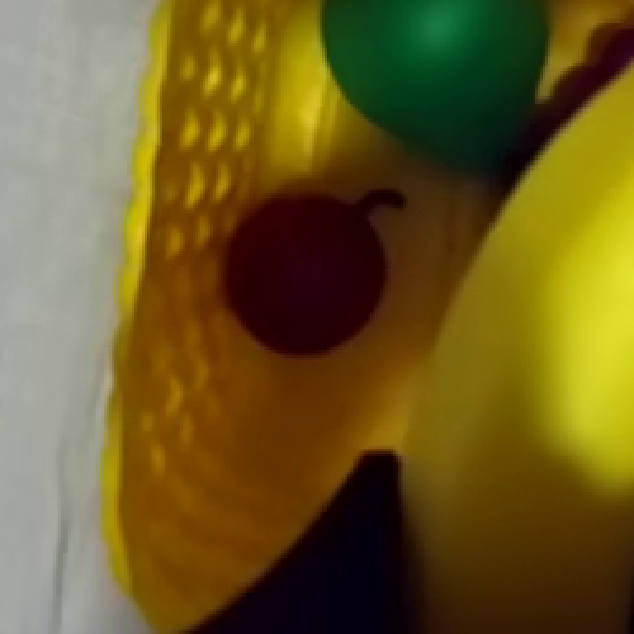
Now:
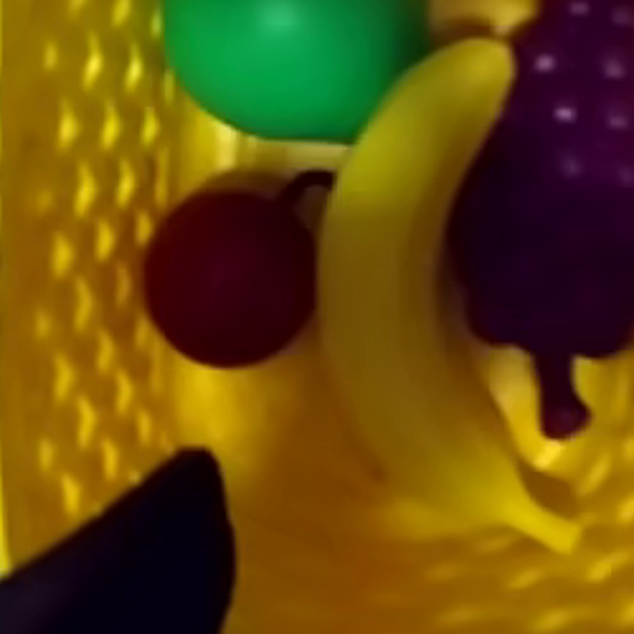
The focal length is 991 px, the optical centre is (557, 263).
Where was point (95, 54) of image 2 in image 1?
[215, 66]
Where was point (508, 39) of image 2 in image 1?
[556, 82]
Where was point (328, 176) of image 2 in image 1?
[397, 196]
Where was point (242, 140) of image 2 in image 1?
[317, 151]
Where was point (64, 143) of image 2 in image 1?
[186, 143]
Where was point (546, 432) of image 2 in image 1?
hidden
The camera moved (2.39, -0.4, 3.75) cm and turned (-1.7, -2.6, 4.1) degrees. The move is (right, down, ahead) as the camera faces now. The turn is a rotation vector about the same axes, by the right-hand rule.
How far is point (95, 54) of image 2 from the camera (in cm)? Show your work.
Same point in image 1: (215, 66)
Lens distortion: too large to triangulate
Depth by eye ≈ 19.7 cm
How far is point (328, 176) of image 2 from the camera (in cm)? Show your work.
Same point in image 1: (397, 196)
Lens distortion: small
Corrected for the turn = (397, 196) rotated by (1.7, 2.6, -4.1) degrees = (437, 177)
Parallax in x = 437 - 328 = 109 px
Pixels from centre = 437 - 557 = -120 px
Depth = (focal length × move right - pixels from centre × move ahead) / parallax = (991 × 2.39 - (-120) × 3.75) / 109 = (2368.49 - (-450)) / 109 = 2818.49 / 109 = 25.9 cm
